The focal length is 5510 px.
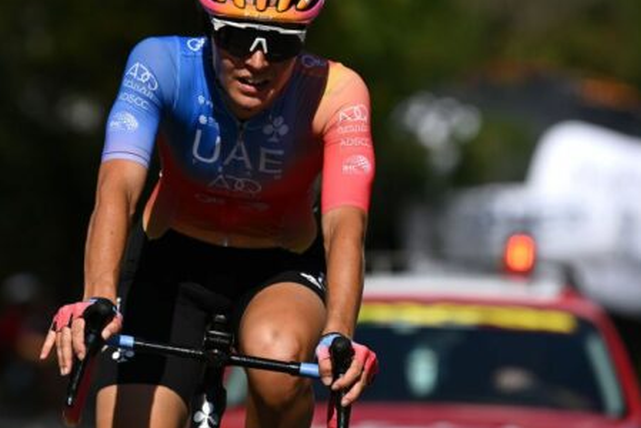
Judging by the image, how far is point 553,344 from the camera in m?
22.6

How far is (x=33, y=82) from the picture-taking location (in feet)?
212

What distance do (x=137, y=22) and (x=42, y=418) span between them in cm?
583

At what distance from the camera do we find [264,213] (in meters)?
15.3

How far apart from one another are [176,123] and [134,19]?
46503 millimetres

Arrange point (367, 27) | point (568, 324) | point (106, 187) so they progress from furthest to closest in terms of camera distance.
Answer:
point (367, 27), point (568, 324), point (106, 187)

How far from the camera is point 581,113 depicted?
3056 inches

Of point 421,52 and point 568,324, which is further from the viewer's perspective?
point 421,52

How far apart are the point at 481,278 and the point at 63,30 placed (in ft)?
127

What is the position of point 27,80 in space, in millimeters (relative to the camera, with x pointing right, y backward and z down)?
(-3417, -64359, -1558)

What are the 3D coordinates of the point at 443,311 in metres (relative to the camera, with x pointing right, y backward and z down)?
(0.50, -22.68, 0.40)

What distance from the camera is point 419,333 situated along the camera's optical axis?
22.5 meters

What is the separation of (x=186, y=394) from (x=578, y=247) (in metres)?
60.1

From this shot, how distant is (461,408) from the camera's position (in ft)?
70.6

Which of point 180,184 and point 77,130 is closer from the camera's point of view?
point 180,184

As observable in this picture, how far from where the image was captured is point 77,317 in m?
13.3

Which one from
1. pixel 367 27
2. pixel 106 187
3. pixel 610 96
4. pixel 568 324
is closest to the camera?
pixel 106 187

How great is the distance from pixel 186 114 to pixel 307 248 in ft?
2.18

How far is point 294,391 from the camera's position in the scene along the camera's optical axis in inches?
572

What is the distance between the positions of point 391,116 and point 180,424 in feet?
187

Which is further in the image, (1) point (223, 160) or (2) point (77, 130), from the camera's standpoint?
(2) point (77, 130)

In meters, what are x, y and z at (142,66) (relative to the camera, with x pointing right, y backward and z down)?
(-0.48, -14.95, -0.40)

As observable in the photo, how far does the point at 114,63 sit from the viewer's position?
203ft
